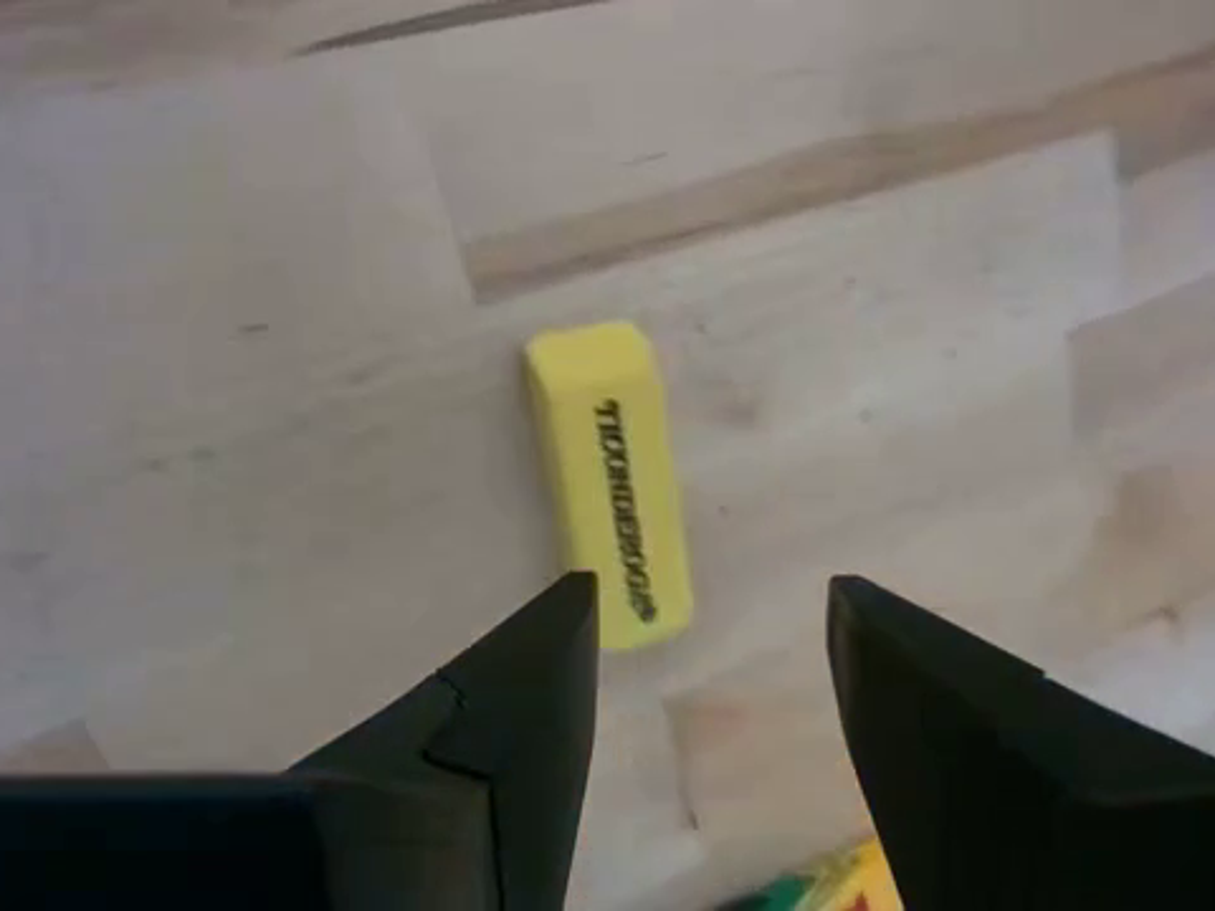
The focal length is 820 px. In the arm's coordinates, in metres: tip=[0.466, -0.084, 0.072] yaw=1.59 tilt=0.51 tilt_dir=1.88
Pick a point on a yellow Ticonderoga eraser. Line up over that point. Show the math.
Yellow Ticonderoga eraser: pixel (596, 380)
Where the gripper would land: (567, 519)
Offset right in the image: about 0.004 m
Offset up in the image: about 0.026 m
Image right, in the arm's axes = (cos(yaw), sin(yaw)) = (cos(1.59), sin(1.59)) = (-0.019, 1.000)
Image up, in the arm's axes = (-sin(yaw), cos(yaw)) = (-1.000, -0.019)
Move = offset right * image right + offset up * image up = 0.004 * (-0.019, 1.000) + 0.026 * (-1.000, -0.019) = (-0.026, 0.004) m
New position = tip + move = (0.466, -0.084) + (-0.026, 0.004) = (0.440, -0.080) m
Distance to move = sqrt((-0.026)^2 + 0.004^2) = 0.026 m
Lined up to begin with (within 0.02 m)? 0.026 >= 0.02, so no
